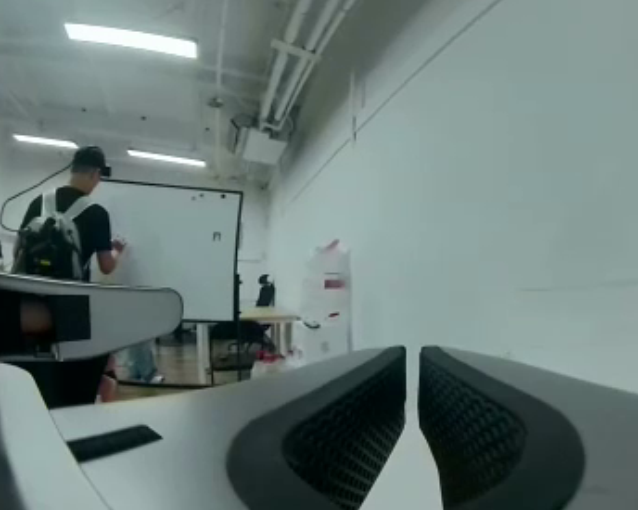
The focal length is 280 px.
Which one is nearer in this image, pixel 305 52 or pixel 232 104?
pixel 305 52

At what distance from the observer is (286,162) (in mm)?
4139

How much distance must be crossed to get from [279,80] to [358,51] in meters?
0.732

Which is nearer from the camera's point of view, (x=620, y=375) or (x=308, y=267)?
(x=620, y=375)

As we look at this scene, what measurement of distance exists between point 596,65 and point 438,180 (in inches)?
28.18

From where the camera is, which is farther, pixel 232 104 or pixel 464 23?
pixel 232 104

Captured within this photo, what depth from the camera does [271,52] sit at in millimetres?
2544

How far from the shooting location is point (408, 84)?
122.4cm

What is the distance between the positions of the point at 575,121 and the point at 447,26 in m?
0.837

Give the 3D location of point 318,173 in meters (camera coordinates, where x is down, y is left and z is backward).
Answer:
(-0.758, 0.031, -2.619)

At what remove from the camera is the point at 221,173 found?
5.533 meters

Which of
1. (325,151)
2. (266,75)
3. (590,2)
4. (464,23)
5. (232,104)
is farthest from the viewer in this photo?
(232,104)

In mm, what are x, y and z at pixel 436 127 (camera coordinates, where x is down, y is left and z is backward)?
(-545, -478, -1031)

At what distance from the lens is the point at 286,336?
12.632ft

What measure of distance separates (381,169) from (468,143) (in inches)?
26.72

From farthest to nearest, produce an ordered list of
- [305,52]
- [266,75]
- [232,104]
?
[232,104] > [266,75] > [305,52]

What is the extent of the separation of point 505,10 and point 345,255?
1667 mm

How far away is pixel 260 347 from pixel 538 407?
281.9cm

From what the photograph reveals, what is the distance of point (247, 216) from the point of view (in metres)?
5.960

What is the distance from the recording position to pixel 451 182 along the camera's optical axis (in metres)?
0.960

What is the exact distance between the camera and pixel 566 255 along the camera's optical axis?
0.535m

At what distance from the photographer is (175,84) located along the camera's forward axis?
3.065 metres

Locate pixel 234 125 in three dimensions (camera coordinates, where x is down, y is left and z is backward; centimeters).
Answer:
(-153.6, 110.9, -334.6)
